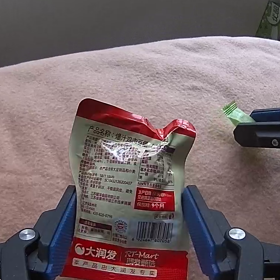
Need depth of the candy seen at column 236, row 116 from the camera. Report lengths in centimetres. Approx. 16.3 centimetres
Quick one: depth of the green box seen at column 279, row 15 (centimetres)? Approx. 62.1 centimetres
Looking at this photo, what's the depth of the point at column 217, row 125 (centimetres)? Approx. 18.5 centimetres
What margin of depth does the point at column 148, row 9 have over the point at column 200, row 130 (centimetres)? Approx. 40.2 centimetres
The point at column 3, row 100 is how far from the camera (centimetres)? Approx. 17.5 centimetres
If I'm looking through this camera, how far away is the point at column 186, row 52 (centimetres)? Approx. 24.6 centimetres
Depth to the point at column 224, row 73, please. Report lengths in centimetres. Approx. 23.0 centimetres
